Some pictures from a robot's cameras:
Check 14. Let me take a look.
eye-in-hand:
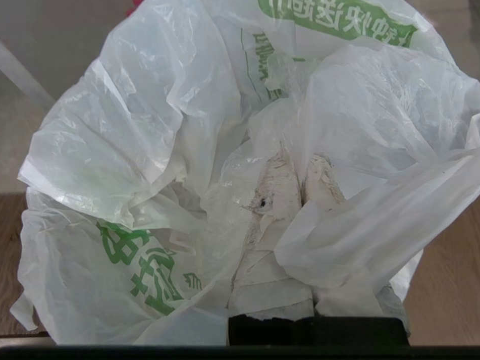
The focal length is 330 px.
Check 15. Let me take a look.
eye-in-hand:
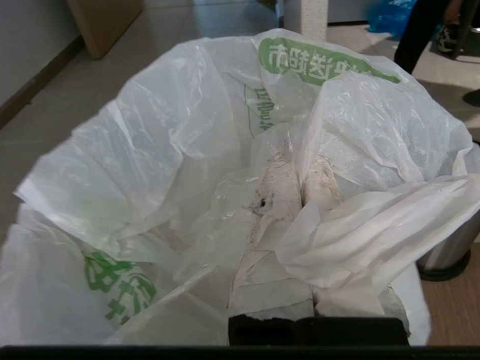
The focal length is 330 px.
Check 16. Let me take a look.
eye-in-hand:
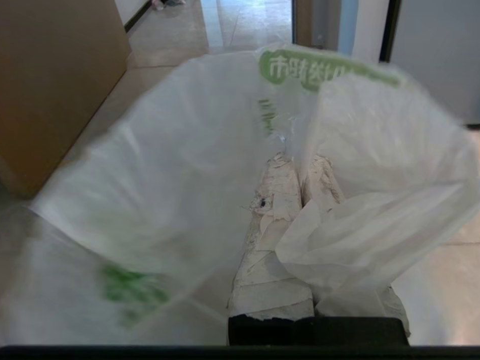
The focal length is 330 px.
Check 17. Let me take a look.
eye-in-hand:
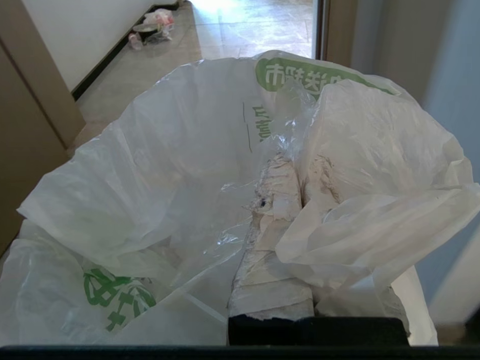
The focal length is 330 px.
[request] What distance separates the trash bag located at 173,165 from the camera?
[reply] Around 23.2 cm.
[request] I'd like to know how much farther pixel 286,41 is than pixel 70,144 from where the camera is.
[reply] 63.1 cm more distance.
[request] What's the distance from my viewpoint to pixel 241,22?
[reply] Around 234.9 cm.
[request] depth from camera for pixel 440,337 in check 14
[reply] Around 62.4 cm.
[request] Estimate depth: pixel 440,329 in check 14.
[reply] About 63.1 cm from the camera.
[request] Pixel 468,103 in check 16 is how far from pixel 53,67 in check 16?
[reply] About 155.6 cm.
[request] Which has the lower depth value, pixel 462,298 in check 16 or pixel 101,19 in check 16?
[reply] Going with pixel 462,298 in check 16.
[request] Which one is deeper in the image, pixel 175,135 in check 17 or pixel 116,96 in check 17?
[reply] Pixel 116,96 in check 17 is more distant.
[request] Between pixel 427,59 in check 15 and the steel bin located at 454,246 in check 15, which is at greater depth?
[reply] The more distant is pixel 427,59 in check 15.
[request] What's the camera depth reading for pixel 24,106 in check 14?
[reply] It's about 107.3 cm away.
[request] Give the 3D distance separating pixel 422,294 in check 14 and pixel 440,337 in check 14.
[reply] Close to 8.6 cm.
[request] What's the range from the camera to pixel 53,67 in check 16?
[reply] The camera is 129.8 cm from pixel 53,67 in check 16.
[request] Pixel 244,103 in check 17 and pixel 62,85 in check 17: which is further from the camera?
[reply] Pixel 62,85 in check 17 lies farther out.
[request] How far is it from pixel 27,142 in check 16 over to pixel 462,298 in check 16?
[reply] About 138.0 cm apart.
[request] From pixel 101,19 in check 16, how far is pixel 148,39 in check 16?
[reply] Roughly 60.6 cm in a straight line.
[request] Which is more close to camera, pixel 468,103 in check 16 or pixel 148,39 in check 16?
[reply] Looks like pixel 468,103 in check 16.
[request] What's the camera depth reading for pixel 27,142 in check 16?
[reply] About 115.7 cm.
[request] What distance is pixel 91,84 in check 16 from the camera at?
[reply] About 154.4 cm from the camera.
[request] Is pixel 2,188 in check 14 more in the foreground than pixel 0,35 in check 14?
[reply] No.
